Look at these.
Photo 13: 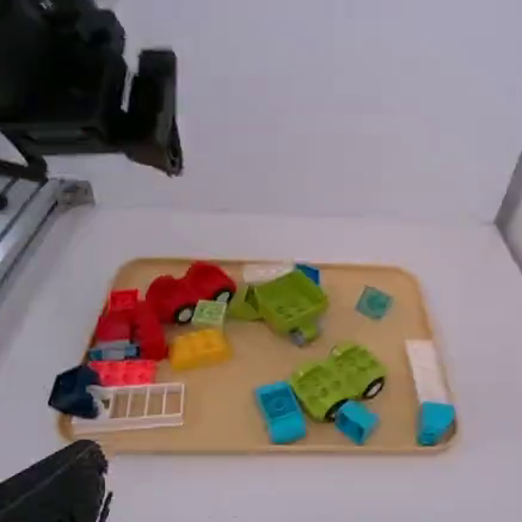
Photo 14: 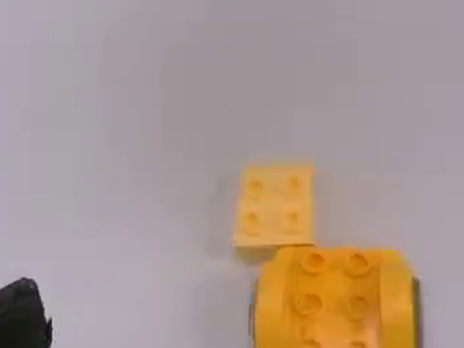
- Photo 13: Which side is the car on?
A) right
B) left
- A)
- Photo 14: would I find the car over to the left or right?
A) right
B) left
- A)
